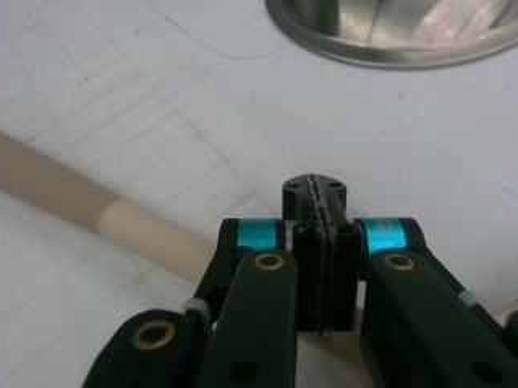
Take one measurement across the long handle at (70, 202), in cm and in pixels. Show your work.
Real size: about 1.6 cm
Edge pixels: (63, 217), (83, 176)
Size in pixels = sqrt((83 - 63)^2 + (217 - 176)^2) = 46 px
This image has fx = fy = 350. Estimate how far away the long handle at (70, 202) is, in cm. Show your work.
Depth = focal length * real size / size in pixels = 350 * 1.6 / 46 = 12.2 cm
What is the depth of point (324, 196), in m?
0.09
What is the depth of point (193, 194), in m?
0.13
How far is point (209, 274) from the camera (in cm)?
7.4
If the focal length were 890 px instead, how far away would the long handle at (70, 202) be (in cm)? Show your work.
Depth = focal length * real size / size in pixels = 890 * 1.6 / 46 = 31.0 cm
